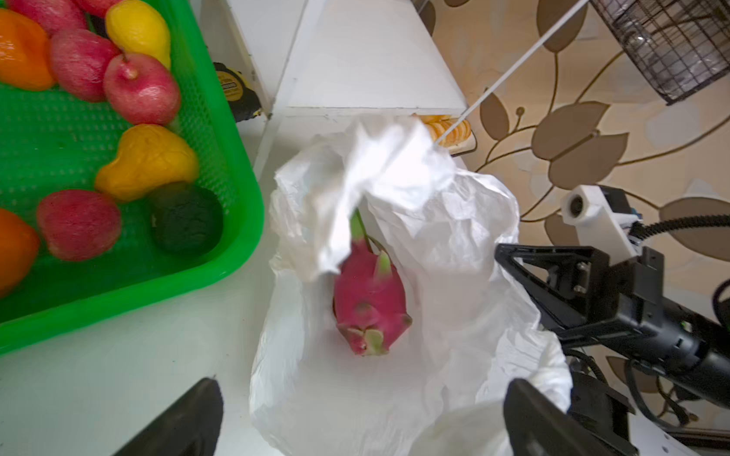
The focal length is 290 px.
### How much distance separates the camera from the point at (150,54), in inches? Reply in plain English.
The depth of the point at (150,54) is 11.7 in.

### Which is farther from the spot the photo was taken from, the point at (628,84) or the point at (251,197)? Reply in plain English.
For the point at (628,84) versus the point at (251,197), the deeper object is the point at (628,84).

### Is the separation between the point at (396,336) and the camera under 30 in?
yes

### Tell me how far into the scene the point at (213,176) sits, measured from the camera. I need it in inches. Reply in plain English.
Seen from the camera, the point at (213,176) lies at a depth of 11.7 in.

### How far is the point at (362,333) from me, looking through this camera, in inches? Reply in plain English.
The camera's distance to the point at (362,333) comes out to 11.8 in.

### Work out how far the point at (328,45) is from the camera's viewpoint. I need it in inches. Reply in plain English.
Along the camera's viewing axis, the point at (328,45) is 11.5 in out.

